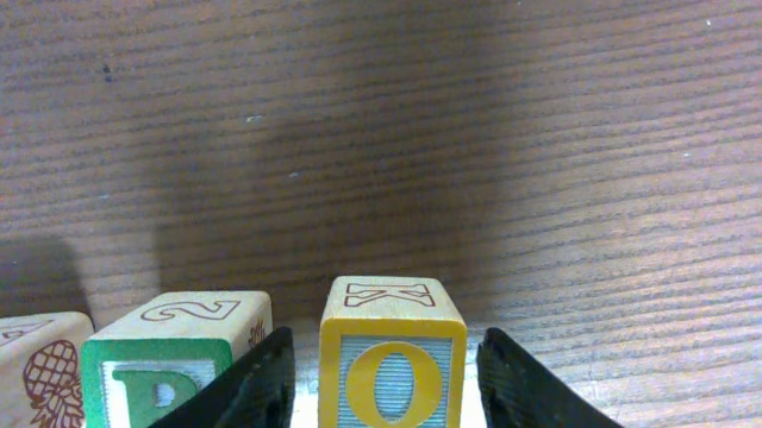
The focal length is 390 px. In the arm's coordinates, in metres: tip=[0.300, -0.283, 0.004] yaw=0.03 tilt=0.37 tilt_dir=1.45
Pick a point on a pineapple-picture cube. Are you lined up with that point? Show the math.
Pineapple-picture cube: pixel (42, 371)
Spot straight below the gripper: (379, 350)
Error right in the picture ≈ -0.077 m
Error up in the picture ≈ -0.003 m
Picture right, in the arm's axes = (cos(yaw), sin(yaw)) = (cos(0.03), sin(0.03)) = (1.000, 0.030)
Picture up, in the arm's axes = (-sin(yaw), cos(yaw)) = (-0.030, 1.000)
Move = error right × picture right + error up × picture up = -0.077 × (1.000, 0.030) + (-0.003) × (-0.030, 1.000) = (-0.077, -0.005) m
Goal = tip + move = (0.300, -0.283) + (-0.077, -0.005) = (0.223, -0.288) m
Length of the move = √((-0.077)² + (-0.005)²) = 0.077 m
Lined up (within 0.02 m)? 0.077 ≥ 0.02, so no
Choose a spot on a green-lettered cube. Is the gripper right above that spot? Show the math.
Green-lettered cube: pixel (168, 375)
Spot straight below the gripper: (379, 350)
Error right in the picture ≈ -0.043 m
Error up in the picture ≈ 0.003 m
Picture right, in the arm's axes = (cos(yaw), sin(yaw)) = (cos(0.03), sin(0.03)) = (1.000, 0.030)
Picture up, in the arm's axes = (-sin(yaw), cos(yaw)) = (-0.030, 1.000)
Move = error right × picture right + error up × picture up = -0.043 × (1.000, 0.030) + 0.003 × (-0.030, 1.000) = (-0.043, 0.002) m
Goal = tip + move = (0.300, -0.283) + (-0.043, 0.002) = (0.257, -0.281) m
Length of the move = √((-0.043)² + 0.002²) = 0.043 m
Lined up (within 0.02 m)? 0.043 ≥ 0.02, so no
